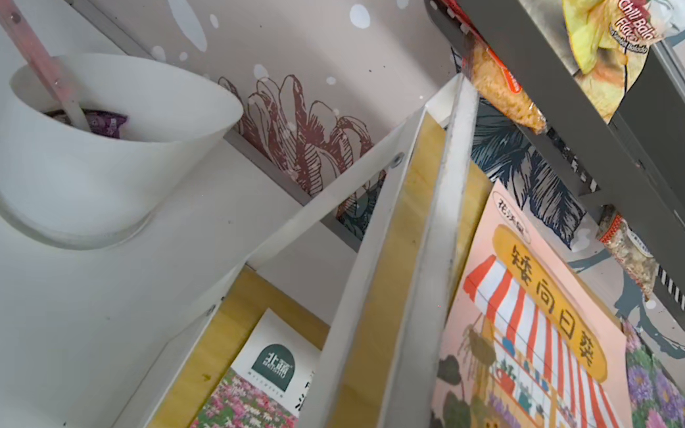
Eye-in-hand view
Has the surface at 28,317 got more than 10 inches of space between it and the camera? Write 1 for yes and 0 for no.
1
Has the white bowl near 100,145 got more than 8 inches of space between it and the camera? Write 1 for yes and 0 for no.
1
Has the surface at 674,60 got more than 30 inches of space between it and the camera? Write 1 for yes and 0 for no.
0
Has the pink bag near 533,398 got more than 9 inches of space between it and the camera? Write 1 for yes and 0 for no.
0
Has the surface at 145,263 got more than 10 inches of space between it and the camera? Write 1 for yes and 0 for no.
1
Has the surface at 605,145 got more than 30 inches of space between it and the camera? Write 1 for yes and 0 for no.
0
